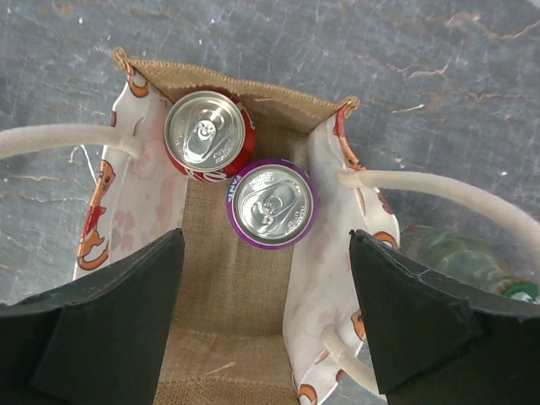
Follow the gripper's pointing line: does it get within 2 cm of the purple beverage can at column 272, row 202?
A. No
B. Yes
A.
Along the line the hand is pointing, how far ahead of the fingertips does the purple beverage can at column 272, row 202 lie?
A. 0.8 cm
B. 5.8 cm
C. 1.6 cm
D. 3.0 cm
B.
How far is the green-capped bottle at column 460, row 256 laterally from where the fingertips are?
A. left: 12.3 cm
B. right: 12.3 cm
B.
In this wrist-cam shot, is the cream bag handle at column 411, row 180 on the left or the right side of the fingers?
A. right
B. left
A.
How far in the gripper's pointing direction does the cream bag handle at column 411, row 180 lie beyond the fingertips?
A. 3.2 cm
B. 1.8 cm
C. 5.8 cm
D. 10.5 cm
A.
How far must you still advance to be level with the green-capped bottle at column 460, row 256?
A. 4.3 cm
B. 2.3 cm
B.
